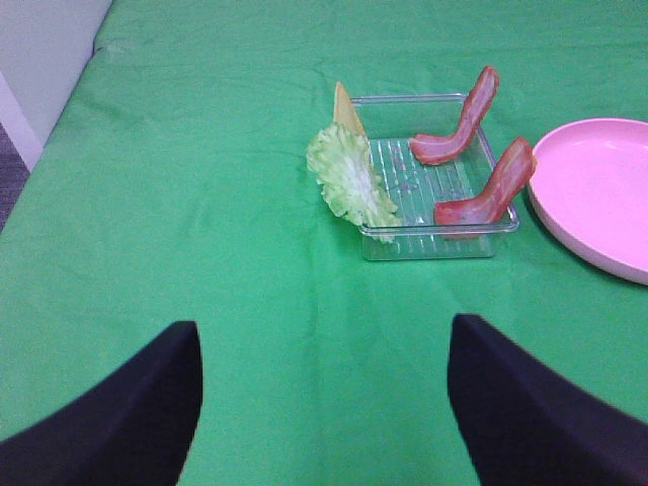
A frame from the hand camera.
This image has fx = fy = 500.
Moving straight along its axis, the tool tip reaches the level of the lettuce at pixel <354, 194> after thirty centimetres.
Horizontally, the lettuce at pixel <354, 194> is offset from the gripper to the right.
